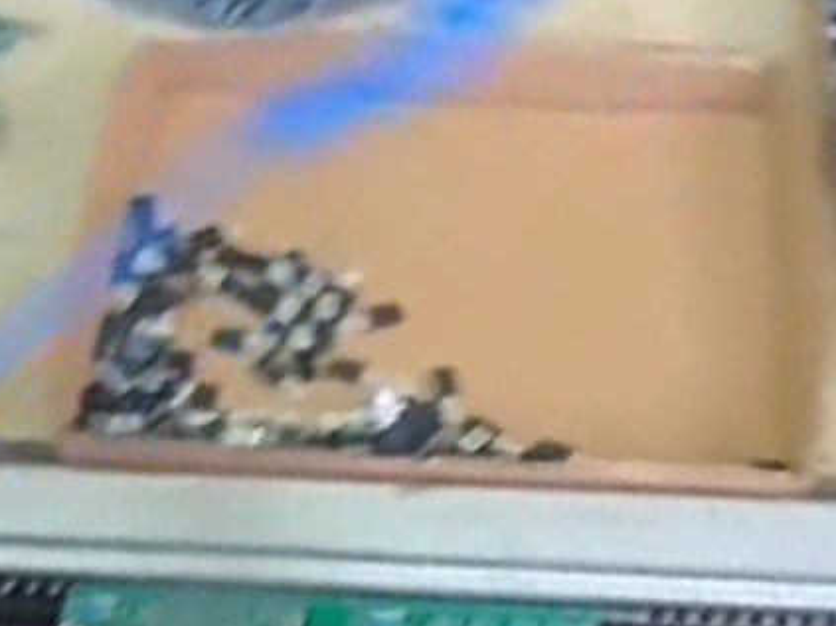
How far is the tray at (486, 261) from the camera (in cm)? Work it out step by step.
Endpoints: (90, 219), (793, 251)
True size: about 31.9 cm
Size in the image = sqrt((793 - 90)^2 + (251 - 219)^2) = 704 px
Focal length: about 1380 px
Distance from the camera = focal length * true size / size in the image = 1380 * 31.9 / 704 = 62.5 cm
